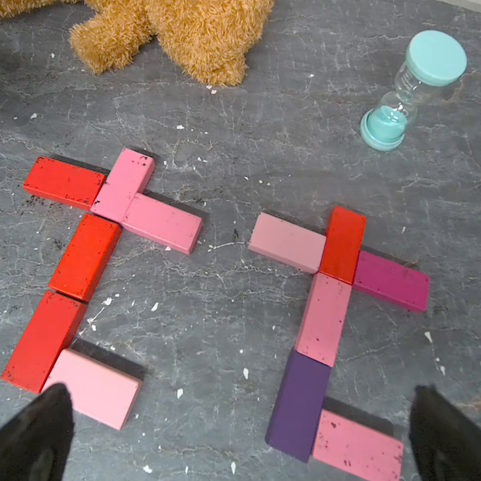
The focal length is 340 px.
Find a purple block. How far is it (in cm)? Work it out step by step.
Position in the image: (298, 402)
Edge pixels: (276, 399), (320, 412)
Size in pixels = √((320 − 276)² + (412 − 399)²) = 46 px
True size ≈ 3.2 cm
Depth = focal length × true size / size in pixels = 340 × 3.2 / 46 = 23.7 cm
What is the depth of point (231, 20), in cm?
29.7
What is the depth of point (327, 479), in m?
0.24
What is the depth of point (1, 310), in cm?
26.3
